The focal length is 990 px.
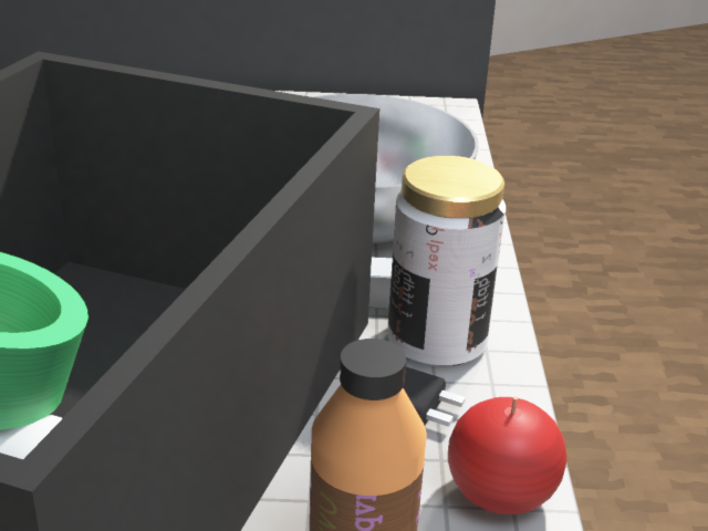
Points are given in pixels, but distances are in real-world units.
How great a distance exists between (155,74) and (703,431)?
5.680ft

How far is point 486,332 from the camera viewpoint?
69.0 centimetres

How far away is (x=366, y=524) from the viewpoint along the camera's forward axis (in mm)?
467

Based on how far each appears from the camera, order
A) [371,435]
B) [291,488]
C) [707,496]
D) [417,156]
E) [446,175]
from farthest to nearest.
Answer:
1. [707,496]
2. [417,156]
3. [446,175]
4. [291,488]
5. [371,435]

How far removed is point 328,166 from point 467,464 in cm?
18.5

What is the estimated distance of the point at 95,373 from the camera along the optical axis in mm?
665

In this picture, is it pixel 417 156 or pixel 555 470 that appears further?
pixel 417 156

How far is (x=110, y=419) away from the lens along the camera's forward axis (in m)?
0.38

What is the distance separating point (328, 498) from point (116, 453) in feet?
0.39

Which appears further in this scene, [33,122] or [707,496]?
[707,496]

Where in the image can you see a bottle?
(367,446)

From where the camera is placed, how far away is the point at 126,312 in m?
0.73

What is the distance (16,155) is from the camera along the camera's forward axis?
2.280 ft

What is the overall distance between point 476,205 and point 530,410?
0.14 metres

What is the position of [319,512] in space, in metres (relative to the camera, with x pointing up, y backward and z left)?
(-0.120, -0.479, 0.017)

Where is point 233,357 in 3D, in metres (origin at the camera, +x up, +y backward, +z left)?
(-0.046, -0.489, 0.059)

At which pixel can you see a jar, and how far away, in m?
(445,259), 0.640 m

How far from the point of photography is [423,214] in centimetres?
63.5

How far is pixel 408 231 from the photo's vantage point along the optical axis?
64.4 centimetres
